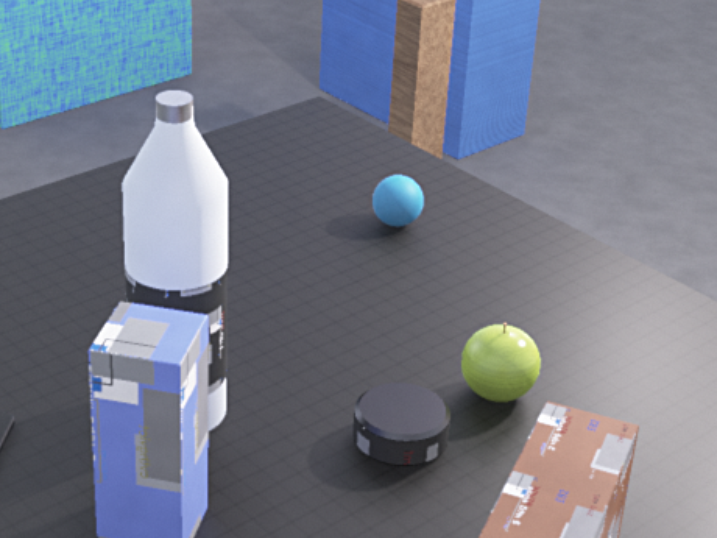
the bottle at (180, 233) camera range	1.2m
the ball at (398, 200) camera range	1.7m
pixel (621, 264) camera range	1.6m
pixel (103, 423) camera range	1.1m
the can at (401, 424) camera range	1.3m
the box at (150, 429) camera range	1.1m
distance camera to pixel (169, 254)	1.2m
